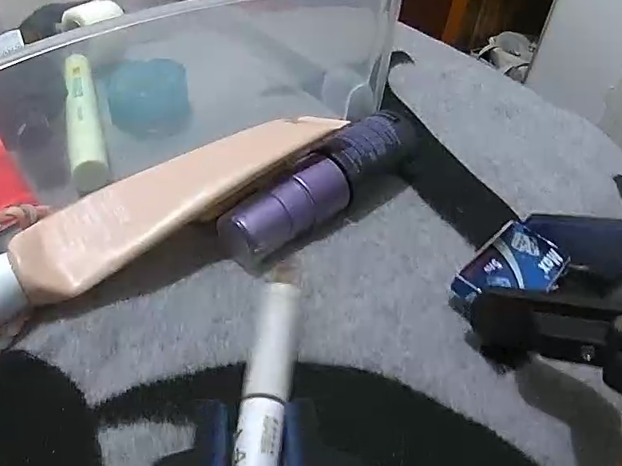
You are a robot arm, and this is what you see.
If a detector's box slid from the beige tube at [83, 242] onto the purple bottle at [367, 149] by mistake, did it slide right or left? Right.
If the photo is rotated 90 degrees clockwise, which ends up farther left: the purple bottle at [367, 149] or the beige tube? The beige tube.
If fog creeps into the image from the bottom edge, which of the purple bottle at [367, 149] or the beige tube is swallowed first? The beige tube.
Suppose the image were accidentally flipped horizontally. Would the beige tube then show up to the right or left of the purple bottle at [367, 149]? Right.
